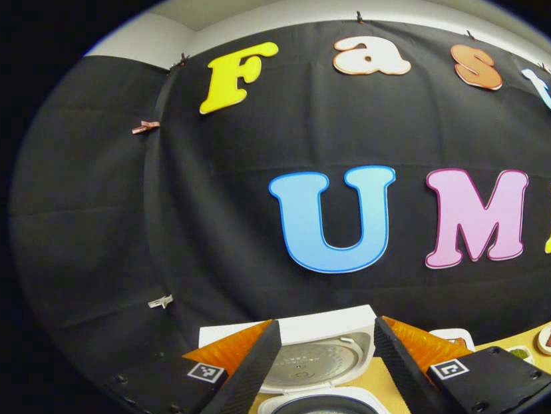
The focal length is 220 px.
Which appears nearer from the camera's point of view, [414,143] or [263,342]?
[263,342]

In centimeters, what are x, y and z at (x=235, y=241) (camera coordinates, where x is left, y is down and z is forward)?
(11.8, 11.0, 61.0)

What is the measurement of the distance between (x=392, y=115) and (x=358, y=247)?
15.94 inches

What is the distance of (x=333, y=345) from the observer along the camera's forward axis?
207 millimetres

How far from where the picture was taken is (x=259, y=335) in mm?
115

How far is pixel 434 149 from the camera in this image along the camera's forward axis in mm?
407

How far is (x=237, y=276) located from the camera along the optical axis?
0.611m

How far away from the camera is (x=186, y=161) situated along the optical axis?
2.109ft

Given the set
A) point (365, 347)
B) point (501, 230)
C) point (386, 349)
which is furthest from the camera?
point (501, 230)

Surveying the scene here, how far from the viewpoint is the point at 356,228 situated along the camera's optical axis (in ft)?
1.624

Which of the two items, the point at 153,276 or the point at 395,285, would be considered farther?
the point at 153,276

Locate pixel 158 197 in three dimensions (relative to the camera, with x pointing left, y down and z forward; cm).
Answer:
(41.8, -4.4, 67.0)

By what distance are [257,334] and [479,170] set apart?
0.619 meters

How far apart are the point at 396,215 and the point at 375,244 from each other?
0.325 feet

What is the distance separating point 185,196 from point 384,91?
2.246 feet

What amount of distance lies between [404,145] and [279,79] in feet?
1.390

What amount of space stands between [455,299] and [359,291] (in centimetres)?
30.1

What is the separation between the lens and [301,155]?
1.756ft

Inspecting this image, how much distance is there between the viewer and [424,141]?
1.364 feet

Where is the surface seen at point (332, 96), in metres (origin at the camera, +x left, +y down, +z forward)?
(-0.137, -0.348, 0.498)

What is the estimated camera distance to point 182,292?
66.8cm

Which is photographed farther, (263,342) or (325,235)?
(325,235)

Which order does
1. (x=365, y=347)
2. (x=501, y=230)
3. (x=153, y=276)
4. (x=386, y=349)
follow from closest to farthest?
1. (x=386, y=349)
2. (x=365, y=347)
3. (x=501, y=230)
4. (x=153, y=276)
